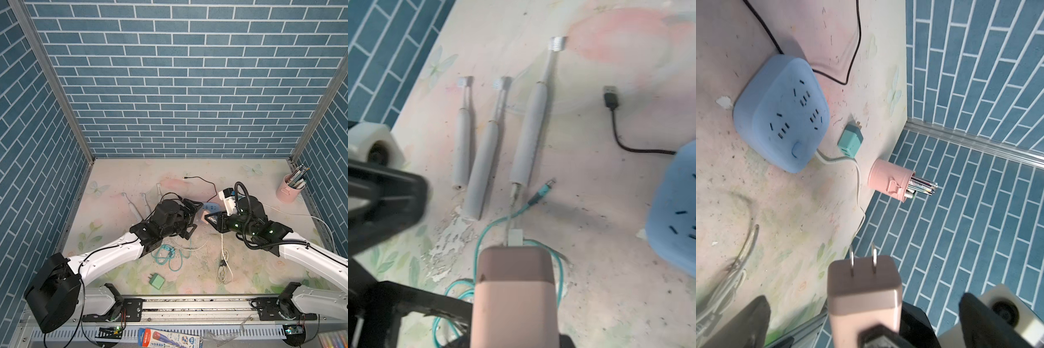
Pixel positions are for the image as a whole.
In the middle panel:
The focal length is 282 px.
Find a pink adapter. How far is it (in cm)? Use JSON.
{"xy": [513, 296], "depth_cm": 8.1}
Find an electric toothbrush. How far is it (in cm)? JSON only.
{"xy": [529, 135], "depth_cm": 35.9}
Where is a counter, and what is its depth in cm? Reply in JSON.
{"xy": [667, 340], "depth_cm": 21.4}
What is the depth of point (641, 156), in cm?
27.6
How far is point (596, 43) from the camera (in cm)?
36.3
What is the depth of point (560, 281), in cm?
27.7
